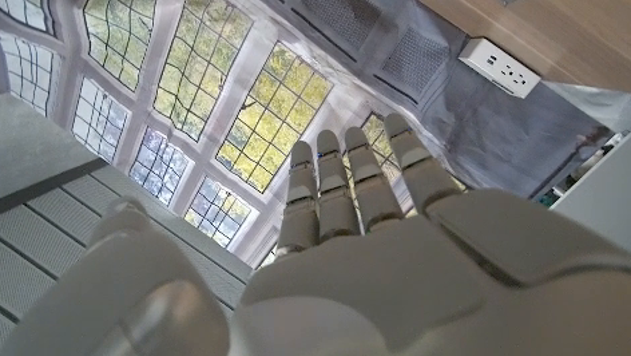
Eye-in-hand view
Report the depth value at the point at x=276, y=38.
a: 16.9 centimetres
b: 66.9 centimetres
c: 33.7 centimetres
b: 66.9 centimetres

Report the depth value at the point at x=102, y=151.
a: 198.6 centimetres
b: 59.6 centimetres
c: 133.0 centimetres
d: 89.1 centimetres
d: 89.1 centimetres

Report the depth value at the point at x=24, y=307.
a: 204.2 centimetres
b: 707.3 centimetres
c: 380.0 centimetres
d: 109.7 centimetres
d: 109.7 centimetres

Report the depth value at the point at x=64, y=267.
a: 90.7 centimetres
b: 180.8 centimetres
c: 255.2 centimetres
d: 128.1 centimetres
d: 128.1 centimetres

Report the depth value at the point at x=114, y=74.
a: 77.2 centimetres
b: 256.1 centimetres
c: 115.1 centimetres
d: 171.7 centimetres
a: 77.2 centimetres

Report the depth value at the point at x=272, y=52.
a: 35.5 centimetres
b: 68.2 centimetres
b: 68.2 centimetres

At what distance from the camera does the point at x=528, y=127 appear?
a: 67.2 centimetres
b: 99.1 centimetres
a: 67.2 centimetres

